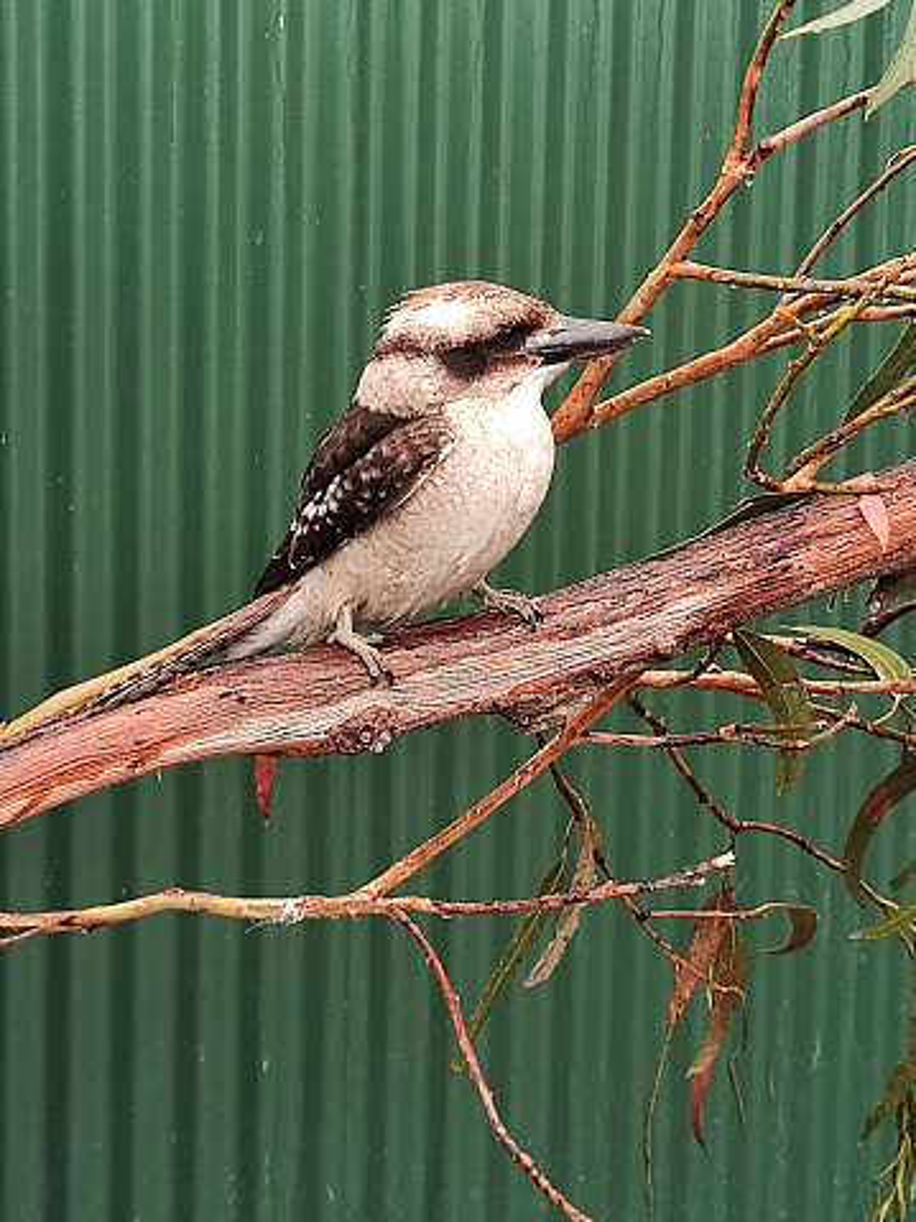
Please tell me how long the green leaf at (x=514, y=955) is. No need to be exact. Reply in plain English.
The span of the green leaf at (x=514, y=955) along its longest direction is 13 centimetres.
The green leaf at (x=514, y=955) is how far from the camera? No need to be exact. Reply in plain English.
The green leaf at (x=514, y=955) lies at roughly 109 centimetres from the camera.
